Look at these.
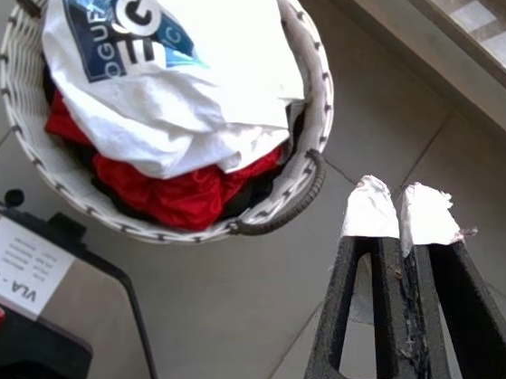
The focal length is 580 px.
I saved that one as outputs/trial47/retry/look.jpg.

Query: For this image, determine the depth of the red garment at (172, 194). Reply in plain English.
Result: 0.78 m.
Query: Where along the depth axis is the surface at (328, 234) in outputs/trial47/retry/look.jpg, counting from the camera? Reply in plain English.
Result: The depth is 1.24 m.
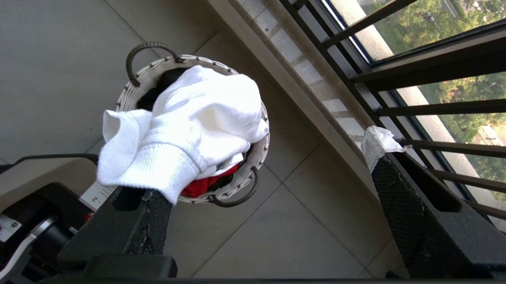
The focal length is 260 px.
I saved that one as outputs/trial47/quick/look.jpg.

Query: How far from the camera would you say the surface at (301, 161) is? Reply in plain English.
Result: 1.22 m.
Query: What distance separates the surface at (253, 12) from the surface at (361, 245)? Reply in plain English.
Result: I get 1.20 m.
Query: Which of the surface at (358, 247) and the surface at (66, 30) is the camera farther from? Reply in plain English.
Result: It would be the surface at (358, 247).
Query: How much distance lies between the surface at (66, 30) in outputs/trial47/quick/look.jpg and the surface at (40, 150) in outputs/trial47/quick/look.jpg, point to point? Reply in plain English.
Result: Estimated: 0.51 m.
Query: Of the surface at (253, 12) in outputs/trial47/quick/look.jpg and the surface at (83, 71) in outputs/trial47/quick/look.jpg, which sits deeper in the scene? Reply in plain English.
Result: The farther one is the surface at (83, 71) in outputs/trial47/quick/look.jpg.
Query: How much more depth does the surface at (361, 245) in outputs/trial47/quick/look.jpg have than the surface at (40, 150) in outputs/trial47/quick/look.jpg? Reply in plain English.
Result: It's 0.29 m deeper.
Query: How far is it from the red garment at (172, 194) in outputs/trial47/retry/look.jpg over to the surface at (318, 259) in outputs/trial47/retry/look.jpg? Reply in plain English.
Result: They're about 0.55 m apart.
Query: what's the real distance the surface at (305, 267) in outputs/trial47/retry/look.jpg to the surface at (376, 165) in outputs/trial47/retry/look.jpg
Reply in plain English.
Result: The distance is about 0.27 m.
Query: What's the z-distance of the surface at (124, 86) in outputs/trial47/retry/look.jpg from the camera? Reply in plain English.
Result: Close to 0.71 m.
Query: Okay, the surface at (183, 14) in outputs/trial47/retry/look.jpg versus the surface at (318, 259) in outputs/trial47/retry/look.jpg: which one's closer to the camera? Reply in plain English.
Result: The surface at (183, 14) in outputs/trial47/retry/look.jpg is closer.
